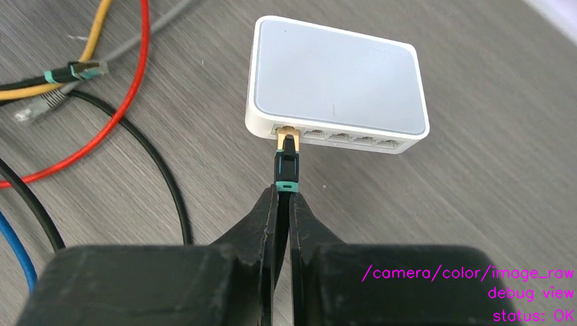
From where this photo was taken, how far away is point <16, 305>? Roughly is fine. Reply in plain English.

Point <16, 305> lies at roughly 9 inches from the camera.

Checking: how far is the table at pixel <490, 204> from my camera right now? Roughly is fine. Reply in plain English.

The table at pixel <490, 204> appears at a camera distance of 10 inches.

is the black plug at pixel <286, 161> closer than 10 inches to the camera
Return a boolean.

True

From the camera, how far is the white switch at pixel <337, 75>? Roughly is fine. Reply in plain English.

From the viewpoint of this photo, the white switch at pixel <337, 75> is 6 inches away.

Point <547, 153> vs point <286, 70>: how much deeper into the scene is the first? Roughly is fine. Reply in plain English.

Measured from the camera, point <547, 153> sits behind point <286, 70> by 5 inches.

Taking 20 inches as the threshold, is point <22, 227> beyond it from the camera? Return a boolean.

False

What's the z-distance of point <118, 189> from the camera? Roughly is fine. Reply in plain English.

The camera sees point <118, 189> at a depth of 10 inches.

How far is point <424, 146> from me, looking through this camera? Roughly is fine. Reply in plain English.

Seen from the camera, point <424, 146> lies at a depth of 10 inches.

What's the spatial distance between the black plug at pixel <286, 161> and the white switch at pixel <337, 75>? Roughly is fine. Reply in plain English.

Straight-line distance, the black plug at pixel <286, 161> to the white switch at pixel <337, 75>: 2 inches.

